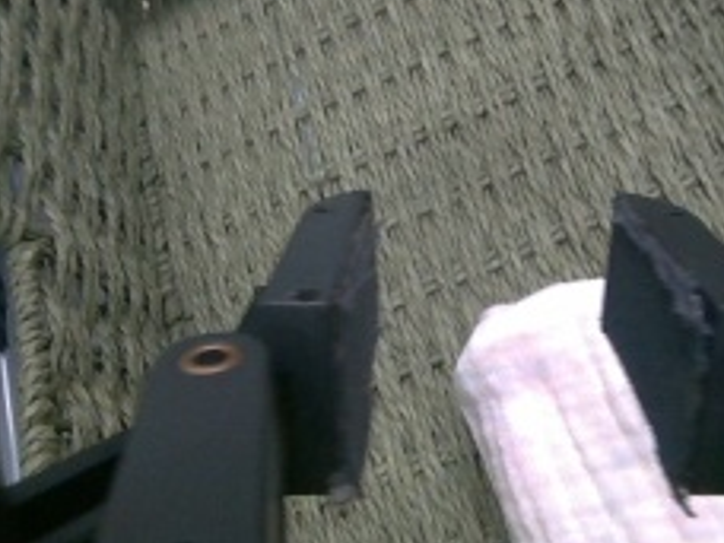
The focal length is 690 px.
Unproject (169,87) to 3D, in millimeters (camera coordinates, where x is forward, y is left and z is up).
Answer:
(268, 71, 69)

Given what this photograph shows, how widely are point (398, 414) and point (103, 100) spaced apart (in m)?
0.14

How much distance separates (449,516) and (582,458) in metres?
0.05

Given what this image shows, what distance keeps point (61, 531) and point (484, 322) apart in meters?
0.11

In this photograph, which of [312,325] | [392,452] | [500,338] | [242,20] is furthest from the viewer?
[242,20]

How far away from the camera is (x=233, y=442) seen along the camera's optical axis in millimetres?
65

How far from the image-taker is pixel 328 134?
23.5cm

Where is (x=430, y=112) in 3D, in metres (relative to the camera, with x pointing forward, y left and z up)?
(0.225, -0.023, 0.052)

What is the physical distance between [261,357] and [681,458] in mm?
51

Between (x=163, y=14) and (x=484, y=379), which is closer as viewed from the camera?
(x=484, y=379)

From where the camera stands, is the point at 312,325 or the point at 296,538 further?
the point at 296,538

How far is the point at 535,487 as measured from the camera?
0.506 feet

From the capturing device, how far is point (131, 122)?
25.5 centimetres

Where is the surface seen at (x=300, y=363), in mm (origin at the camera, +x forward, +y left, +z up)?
(80, 7, -11)

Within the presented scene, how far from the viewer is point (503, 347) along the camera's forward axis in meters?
0.16

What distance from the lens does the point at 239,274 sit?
229 millimetres

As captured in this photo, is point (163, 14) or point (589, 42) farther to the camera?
point (163, 14)

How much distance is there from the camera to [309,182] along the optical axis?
0.23 m

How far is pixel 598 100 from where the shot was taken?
20.5 centimetres

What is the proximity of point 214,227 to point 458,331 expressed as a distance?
9.3 cm

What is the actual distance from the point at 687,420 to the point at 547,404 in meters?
0.08

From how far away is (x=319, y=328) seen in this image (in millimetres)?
79

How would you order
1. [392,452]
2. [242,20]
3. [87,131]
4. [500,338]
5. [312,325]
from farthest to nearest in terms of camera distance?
[242,20] → [87,131] → [392,452] → [500,338] → [312,325]
